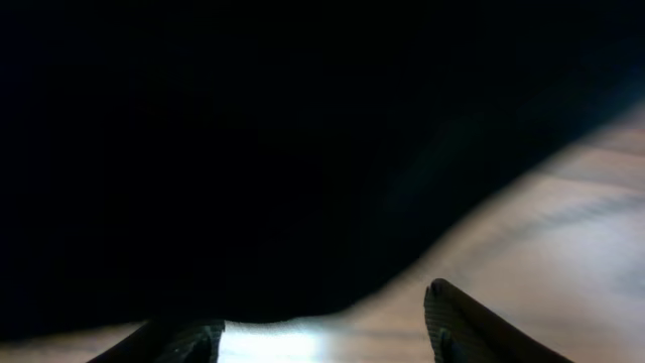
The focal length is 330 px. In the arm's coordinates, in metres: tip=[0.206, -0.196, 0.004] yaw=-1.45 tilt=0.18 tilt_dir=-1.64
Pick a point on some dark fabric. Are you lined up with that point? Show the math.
Dark fabric: pixel (254, 145)
Where the gripper would land: (312, 258)
Offset right in the picture ≈ -0.016 m
Offset up in the picture ≈ 0.040 m
Picture right, in the arm's axes = (cos(yaw), sin(yaw)) = (cos(-1.45), sin(-1.45)) = (0.121, -0.993)
Picture up, in the arm's axes = (-sin(yaw), cos(yaw)) = (0.993, 0.121)
Move = offset right * picture right + offset up * picture up = -0.016 * (0.121, -0.993) + 0.040 * (0.993, 0.121) = (0.038, 0.021) m
Goal = tip + move = (0.206, -0.196) + (0.038, 0.021) = (0.244, -0.175) m
Distance to move = sqrt(0.038^2 + 0.021^2) = 0.043 m
Lined up (within 0.02 m)? 0.043 >= 0.02, so no
